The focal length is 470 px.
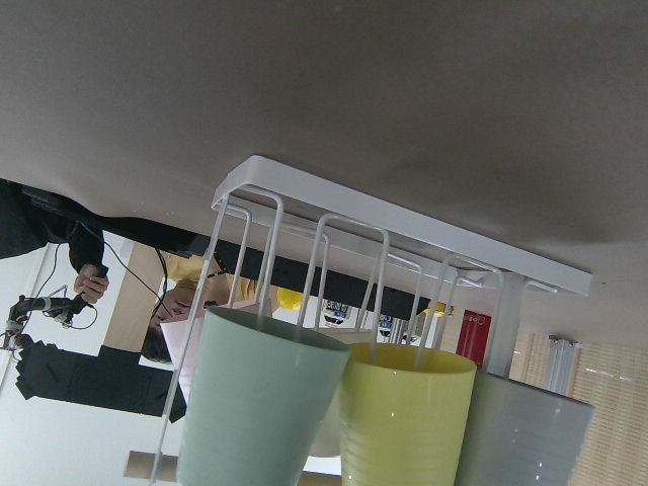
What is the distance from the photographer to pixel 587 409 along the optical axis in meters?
0.25

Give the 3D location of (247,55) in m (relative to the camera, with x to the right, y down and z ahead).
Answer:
(-0.022, -0.054, 0.133)

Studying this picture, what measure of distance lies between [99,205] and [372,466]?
49.7cm

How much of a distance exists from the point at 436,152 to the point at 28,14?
13.7cm

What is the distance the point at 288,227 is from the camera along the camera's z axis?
36.8cm

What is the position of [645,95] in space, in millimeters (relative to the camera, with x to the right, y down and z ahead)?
(72, -34, 105)

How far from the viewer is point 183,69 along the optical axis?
0.15m

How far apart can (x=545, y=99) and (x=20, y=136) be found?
340 millimetres

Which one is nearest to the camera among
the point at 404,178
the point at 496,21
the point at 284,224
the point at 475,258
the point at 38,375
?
the point at 496,21

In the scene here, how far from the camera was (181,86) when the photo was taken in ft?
0.55

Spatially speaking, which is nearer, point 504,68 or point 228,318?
point 504,68

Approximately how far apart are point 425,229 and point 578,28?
0.17 metres

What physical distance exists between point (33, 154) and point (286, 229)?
214mm

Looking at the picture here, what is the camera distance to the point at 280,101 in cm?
15.8

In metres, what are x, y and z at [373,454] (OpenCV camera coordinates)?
(0.024, 0.103, 0.233)

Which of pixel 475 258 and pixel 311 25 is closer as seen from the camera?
pixel 311 25

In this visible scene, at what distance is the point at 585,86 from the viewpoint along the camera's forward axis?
10.8 cm

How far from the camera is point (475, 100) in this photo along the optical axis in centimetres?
12.6

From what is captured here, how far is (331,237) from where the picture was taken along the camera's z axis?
37.5 centimetres

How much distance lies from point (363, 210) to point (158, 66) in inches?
4.80

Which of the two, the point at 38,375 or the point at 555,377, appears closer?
the point at 555,377

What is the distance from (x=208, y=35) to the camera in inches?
5.05

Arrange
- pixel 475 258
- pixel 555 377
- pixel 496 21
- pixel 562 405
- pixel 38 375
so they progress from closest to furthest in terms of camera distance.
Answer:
pixel 496 21 → pixel 562 405 → pixel 475 258 → pixel 555 377 → pixel 38 375
